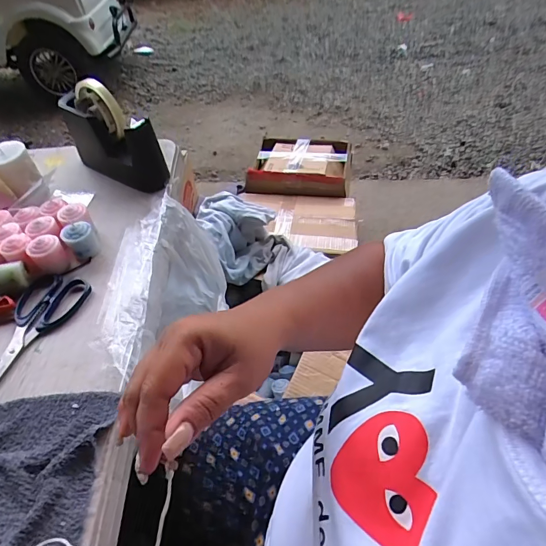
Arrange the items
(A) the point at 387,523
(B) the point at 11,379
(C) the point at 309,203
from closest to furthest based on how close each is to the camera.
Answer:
(A) the point at 387,523, (B) the point at 11,379, (C) the point at 309,203

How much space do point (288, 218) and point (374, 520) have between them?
106.7 centimetres

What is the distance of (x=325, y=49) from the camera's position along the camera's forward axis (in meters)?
2.573

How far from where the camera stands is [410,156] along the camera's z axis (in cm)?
195.3

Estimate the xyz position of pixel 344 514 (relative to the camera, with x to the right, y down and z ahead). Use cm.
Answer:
(4.1, 13.9, 22.6)

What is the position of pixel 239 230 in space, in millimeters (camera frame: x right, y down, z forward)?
(-74, -93, 871)

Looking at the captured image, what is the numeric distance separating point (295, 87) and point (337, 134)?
485 millimetres

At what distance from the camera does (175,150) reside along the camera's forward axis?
0.691m

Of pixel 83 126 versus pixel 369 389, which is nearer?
pixel 369 389

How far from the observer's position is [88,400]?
0.384m

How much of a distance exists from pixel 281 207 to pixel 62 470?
3.601ft

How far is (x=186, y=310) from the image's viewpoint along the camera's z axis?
2.211 ft

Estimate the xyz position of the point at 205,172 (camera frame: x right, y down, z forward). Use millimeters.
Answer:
(-341, -510, 1990)

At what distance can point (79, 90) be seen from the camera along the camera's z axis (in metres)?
0.588

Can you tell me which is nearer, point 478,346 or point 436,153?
point 478,346

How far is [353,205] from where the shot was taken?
127.0 centimetres

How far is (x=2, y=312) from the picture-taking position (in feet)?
1.504

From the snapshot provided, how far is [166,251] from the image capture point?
55.8cm

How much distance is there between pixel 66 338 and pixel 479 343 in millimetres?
422

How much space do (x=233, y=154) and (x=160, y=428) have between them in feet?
6.538

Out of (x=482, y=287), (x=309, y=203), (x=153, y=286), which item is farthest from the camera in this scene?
(x=309, y=203)

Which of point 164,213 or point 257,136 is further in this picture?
point 257,136

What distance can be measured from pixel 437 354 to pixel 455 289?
44 mm
